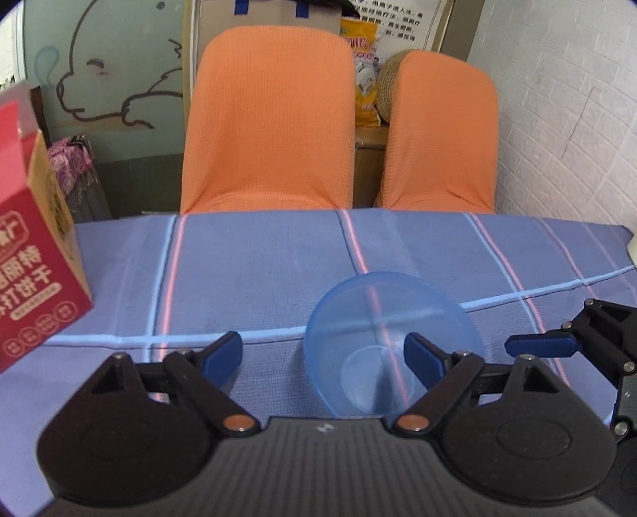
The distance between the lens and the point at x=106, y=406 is 53 mm.
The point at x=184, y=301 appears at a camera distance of 185 mm.
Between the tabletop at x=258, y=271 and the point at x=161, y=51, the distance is 1100 mm.
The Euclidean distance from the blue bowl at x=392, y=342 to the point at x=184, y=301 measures 139 mm.
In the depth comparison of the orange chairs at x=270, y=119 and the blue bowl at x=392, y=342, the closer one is the blue bowl.
